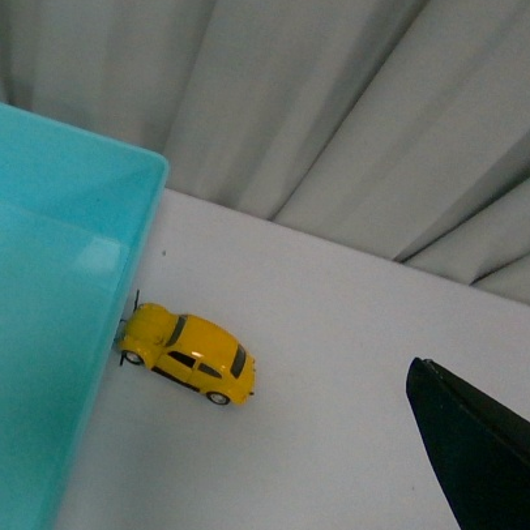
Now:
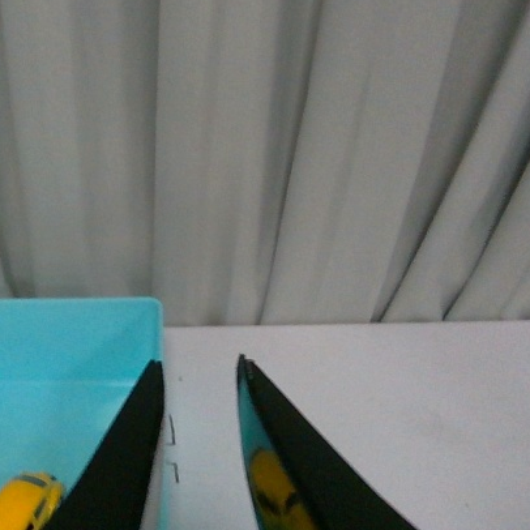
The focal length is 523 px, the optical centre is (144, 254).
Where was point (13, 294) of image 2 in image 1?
[6, 95]
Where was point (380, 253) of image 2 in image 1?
[443, 193]
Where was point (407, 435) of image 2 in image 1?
[380, 393]
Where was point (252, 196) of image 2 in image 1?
[327, 71]
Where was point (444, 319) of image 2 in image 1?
[473, 284]
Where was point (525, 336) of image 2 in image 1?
out of view
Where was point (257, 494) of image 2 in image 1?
on the gripper
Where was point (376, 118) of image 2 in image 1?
out of view
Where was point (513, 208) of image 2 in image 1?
out of view
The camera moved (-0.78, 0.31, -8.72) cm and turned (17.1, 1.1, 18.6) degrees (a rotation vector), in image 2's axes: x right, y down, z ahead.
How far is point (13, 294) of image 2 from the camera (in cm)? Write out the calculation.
Same point in image 1: (6, 95)
Lens distortion: small
With the camera's turn undone = (6, 95) rotated by (-17.1, -1.1, -18.6) degrees = (-18, 305)
Parallax in x = -18 - 13 = -31 px
Pixels from centre = -18 - 144 = -162 px
Depth = (focal length × move right - pixels from centre × move ahead) / parallax = (523 × (-0.78) - (-162) × (-8.72)) / (-31) = (-407.94 - 1412.64) / (-31) = -1820.58 / (-31) = 58.7 cm
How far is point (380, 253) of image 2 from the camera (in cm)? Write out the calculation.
Same point in image 1: (443, 193)
Lens distortion: small
With the camera's turn undone = (443, 193) rotated by (-17.1, -1.1, -18.6) degrees = (416, 258)
Parallax in x = 416 - 380 = 36 px
Pixels from centre = 416 - 144 = 272 px
Depth = (focal length × move right - pixels from centre × move ahead) / parallax = (523 × (-0.78) - 272 × (-8.72)) / 36 = (-407.94 - (-2371.84)) / 36 = 1963.9 / 36 = 54.6 cm
